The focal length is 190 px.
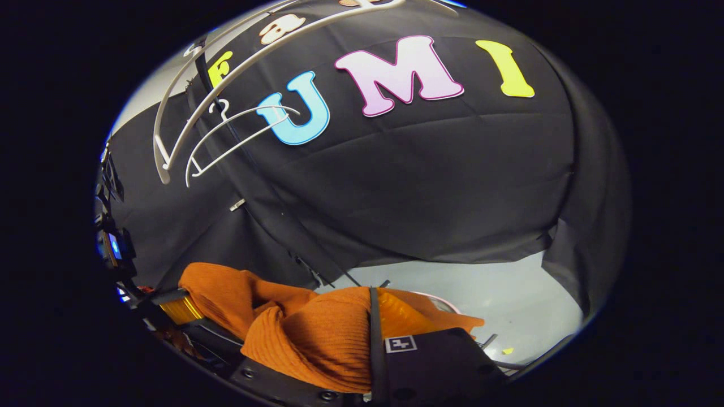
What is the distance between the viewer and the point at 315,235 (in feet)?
3.660

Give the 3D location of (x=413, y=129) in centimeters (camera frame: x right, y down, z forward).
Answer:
(17.5, -30.9, 55.3)

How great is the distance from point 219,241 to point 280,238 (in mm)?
406

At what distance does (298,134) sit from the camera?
0.647 metres

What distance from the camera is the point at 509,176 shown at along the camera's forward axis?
0.544 metres

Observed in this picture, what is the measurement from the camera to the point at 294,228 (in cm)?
102.5

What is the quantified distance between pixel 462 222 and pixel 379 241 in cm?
46.9

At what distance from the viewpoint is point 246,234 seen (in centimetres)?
89.4

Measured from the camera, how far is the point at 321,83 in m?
0.495

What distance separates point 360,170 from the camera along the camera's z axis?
28.17 inches

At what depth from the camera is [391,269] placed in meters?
1.182

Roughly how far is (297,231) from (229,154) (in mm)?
650

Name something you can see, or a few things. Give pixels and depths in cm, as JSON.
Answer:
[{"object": "grey floor", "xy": [498, 299], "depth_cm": 65.7}]

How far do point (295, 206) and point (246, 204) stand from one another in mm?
288

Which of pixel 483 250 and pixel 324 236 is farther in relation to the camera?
pixel 324 236

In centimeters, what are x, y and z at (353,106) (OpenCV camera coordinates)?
(-3.4, -40.7, 54.6)

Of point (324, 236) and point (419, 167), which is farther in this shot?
point (324, 236)

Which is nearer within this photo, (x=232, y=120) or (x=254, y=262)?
(x=232, y=120)
